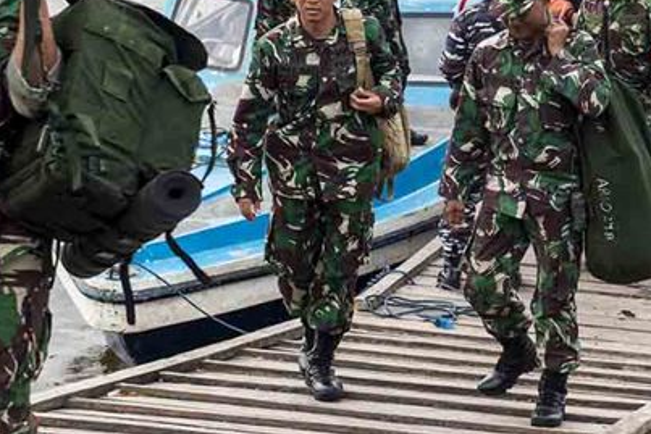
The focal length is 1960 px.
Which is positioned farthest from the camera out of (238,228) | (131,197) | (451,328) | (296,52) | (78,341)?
(78,341)

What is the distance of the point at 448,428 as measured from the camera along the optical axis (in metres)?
7.80

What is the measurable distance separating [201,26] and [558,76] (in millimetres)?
5739

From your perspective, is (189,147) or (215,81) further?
(215,81)

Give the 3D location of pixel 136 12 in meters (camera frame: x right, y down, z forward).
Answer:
(-0.49, -0.53, 5.10)

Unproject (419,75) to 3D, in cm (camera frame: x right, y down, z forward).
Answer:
(60, -91, 1255)

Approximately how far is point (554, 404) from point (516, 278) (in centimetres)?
53

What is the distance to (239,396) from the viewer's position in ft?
26.9

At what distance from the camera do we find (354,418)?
7.93m

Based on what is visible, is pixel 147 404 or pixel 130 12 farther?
pixel 147 404

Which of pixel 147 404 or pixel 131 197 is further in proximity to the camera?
pixel 147 404

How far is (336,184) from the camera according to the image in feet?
25.7

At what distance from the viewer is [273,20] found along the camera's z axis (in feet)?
39.4

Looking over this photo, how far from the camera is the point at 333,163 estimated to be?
7.82m

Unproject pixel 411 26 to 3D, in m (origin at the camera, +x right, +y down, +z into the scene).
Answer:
(0.54, -1.21, 12.46)

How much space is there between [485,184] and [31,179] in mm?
3138

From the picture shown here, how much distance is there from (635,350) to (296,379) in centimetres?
171

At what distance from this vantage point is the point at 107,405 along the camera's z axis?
8.04 meters

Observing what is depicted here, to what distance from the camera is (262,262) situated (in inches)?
439

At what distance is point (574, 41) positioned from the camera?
740 cm

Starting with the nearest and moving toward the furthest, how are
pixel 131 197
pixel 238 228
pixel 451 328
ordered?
1. pixel 131 197
2. pixel 451 328
3. pixel 238 228

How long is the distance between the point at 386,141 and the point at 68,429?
1721mm

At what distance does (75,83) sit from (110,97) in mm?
97
